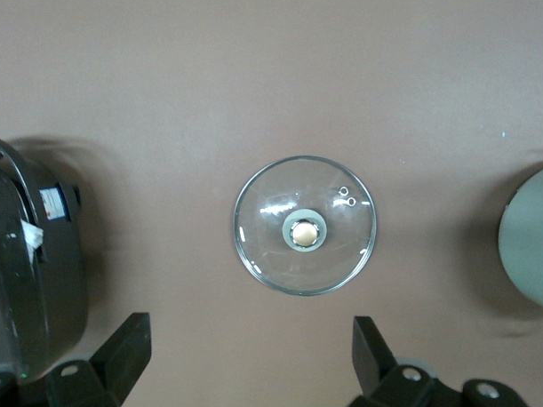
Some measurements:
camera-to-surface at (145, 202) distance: 598 mm
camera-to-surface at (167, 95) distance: 572 mm
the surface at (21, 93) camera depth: 588 mm
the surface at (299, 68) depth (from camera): 553 mm
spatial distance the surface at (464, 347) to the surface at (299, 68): 551 mm
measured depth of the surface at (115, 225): 607 mm
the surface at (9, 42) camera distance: 578 mm
